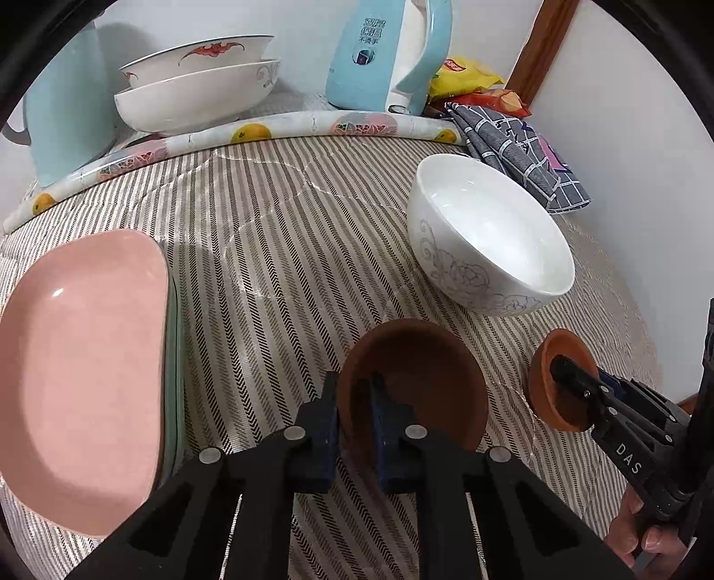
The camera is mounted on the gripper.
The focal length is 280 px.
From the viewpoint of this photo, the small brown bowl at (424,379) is 5 inches away.
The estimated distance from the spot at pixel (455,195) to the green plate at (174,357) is 8 inches.
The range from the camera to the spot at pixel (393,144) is 11 inches.
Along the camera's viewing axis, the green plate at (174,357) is 3 inches out.
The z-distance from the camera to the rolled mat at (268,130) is 8 inches.
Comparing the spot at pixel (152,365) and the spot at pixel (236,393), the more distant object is the spot at pixel (236,393).
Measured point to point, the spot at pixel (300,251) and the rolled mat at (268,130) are 6 inches apart.
